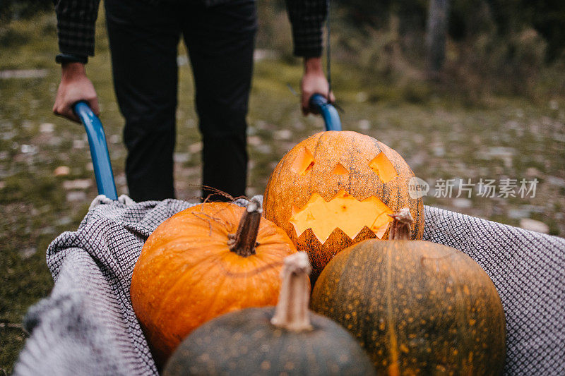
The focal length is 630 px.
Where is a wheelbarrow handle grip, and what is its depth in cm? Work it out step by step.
Location: (97, 149)
Opposite edges: (83, 101), (112, 199)
Size in pixels = √((112 - 83)² + (199 - 101)²) = 102 px
Actual size ≈ 19.0 cm
Distance = focal length × actual size / size in pixels = 630 × 19.0 / 102 = 117.4 cm
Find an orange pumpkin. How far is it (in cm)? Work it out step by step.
Location: (205, 270)
Opposite edges: (137, 317), (272, 223)
Size in pixels = √((272 - 137)² + (317 - 223)²) = 165 px
Actual size ≈ 24.7 cm
Distance = focal length × actual size / size in pixels = 630 × 24.7 / 165 = 94.3 cm
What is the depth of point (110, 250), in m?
1.029
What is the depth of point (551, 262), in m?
0.972
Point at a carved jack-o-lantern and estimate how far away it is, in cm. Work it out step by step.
Location: (338, 194)
Opposite edges: (263, 208), (413, 176)
Size in pixels = √((413 - 263)² + (208 - 176)²) = 153 px
Actual size ≈ 27.1 cm
Distance = focal length × actual size / size in pixels = 630 × 27.1 / 153 = 111.6 cm
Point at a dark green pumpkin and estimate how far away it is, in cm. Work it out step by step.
Location: (416, 307)
Opposite edges: (323, 271), (505, 346)
Size in pixels = √((505 - 323)² + (346 - 271)²) = 197 px
Actual size ≈ 28.1 cm
Distance = focal length × actual size / size in pixels = 630 × 28.1 / 197 = 89.9 cm
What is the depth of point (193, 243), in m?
0.953
